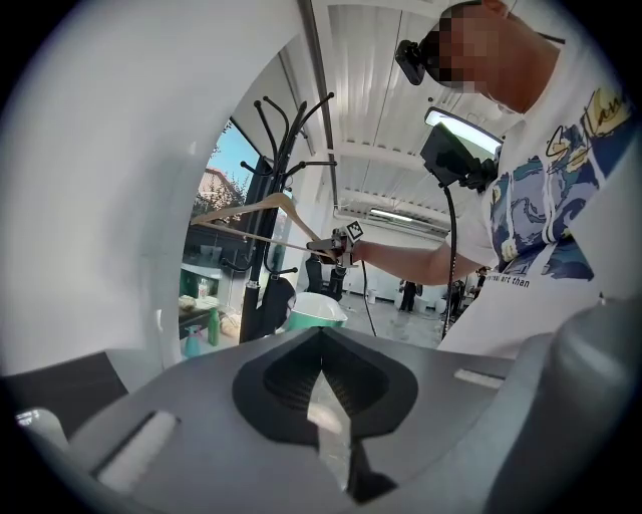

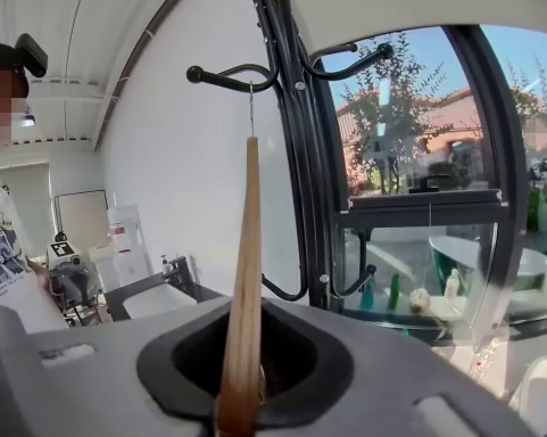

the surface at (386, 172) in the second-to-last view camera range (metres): 2.37
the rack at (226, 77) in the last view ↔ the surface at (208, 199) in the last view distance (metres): 0.60
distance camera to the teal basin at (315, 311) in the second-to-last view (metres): 1.82
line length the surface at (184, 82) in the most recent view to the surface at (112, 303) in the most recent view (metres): 1.27
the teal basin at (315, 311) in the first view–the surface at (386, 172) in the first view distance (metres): 2.56
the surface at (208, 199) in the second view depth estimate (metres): 0.71
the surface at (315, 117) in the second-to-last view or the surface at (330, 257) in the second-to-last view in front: surface at (330, 257) in the second-to-last view
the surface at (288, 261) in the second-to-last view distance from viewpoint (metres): 2.03
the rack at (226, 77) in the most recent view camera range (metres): 0.16
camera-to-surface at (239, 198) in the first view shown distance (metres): 1.07
